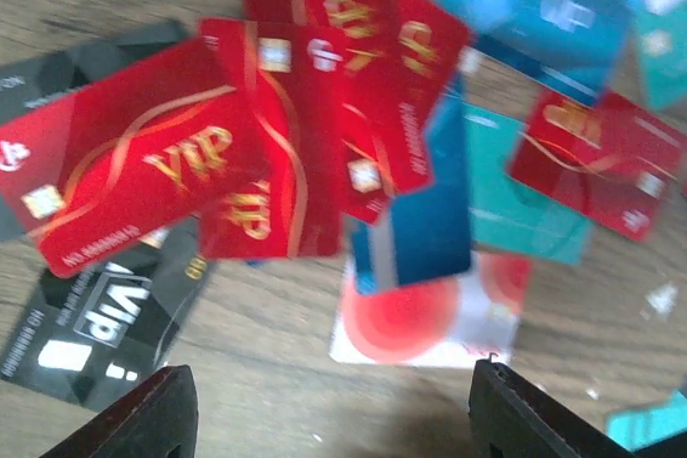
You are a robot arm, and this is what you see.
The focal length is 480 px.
Suppose the red card at x=114, y=160 leans over sideways onto the teal card at x=516, y=220. Which side of the red card at x=114, y=160 should be propped, left or right, camera's view?
=> right
A guess about which side of the red card at x=114, y=160 the teal card at x=516, y=220 is on turned out incorrect. Which side was guessed, left or right?
=> left
